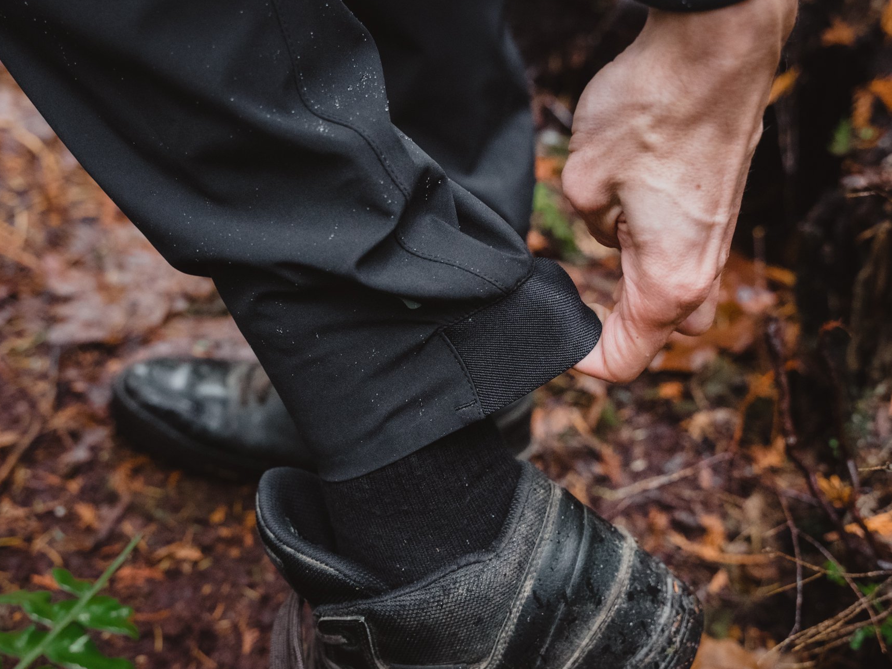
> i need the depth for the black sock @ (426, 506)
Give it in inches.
The black sock @ (426, 506) sits about 16.0 inches away.
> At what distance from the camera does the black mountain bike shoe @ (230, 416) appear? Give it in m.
Estimated at 0.579 meters.
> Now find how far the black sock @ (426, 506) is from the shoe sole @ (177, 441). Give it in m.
It comes to 0.241 meters.
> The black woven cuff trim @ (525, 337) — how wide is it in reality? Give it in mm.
Looks like 43 millimeters.
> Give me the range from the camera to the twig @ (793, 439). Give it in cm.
Roughly 47.7 centimeters.
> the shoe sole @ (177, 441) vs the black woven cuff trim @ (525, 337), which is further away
I think the shoe sole.
